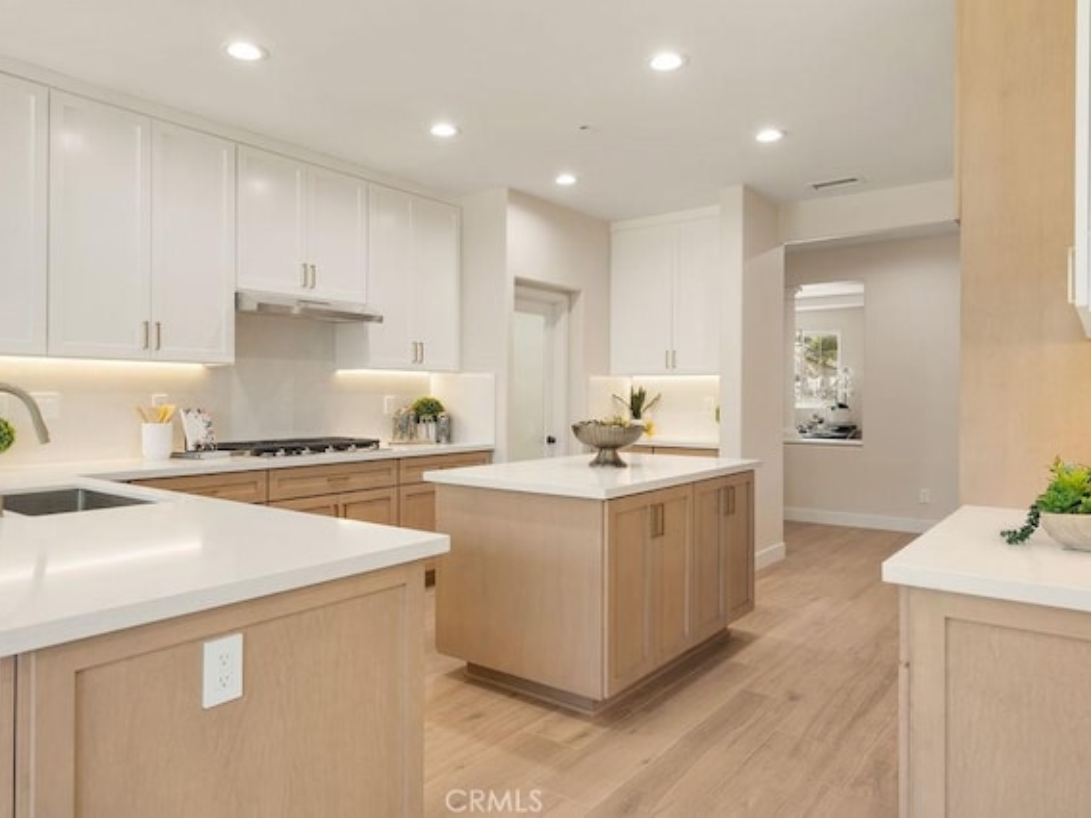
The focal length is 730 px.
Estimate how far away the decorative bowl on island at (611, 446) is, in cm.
334.1
